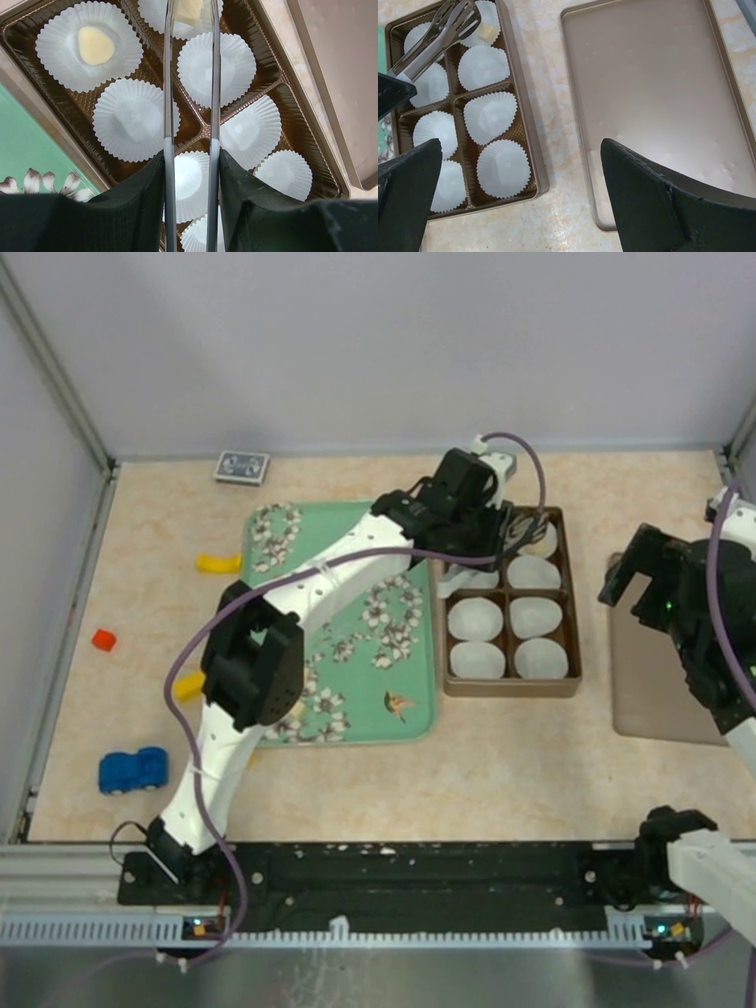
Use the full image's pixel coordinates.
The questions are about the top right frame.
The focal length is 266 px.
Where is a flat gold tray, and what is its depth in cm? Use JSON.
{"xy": [660, 86], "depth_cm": 36.0}
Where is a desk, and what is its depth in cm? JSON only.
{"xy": [537, 50], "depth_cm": 41.8}
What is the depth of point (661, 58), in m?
0.37
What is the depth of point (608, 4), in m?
0.40
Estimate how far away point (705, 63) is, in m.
0.35
